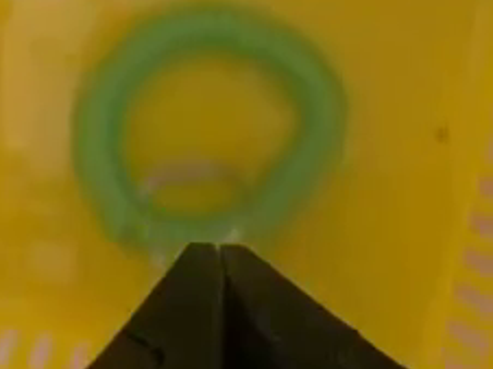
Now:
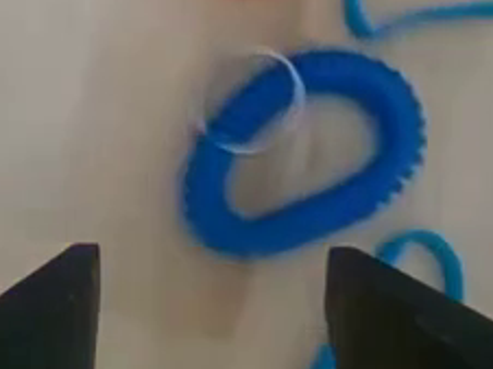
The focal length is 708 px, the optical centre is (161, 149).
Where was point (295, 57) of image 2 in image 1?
out of view
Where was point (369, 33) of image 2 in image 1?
out of view
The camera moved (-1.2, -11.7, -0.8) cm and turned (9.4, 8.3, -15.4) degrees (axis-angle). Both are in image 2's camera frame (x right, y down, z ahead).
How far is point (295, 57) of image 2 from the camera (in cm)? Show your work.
In image 1: out of view, so can't triangulate
Depth ≈ 16.3 cm
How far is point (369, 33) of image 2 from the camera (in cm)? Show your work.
In image 1: out of view, so can't triangulate
Depth ≈ 16.7 cm
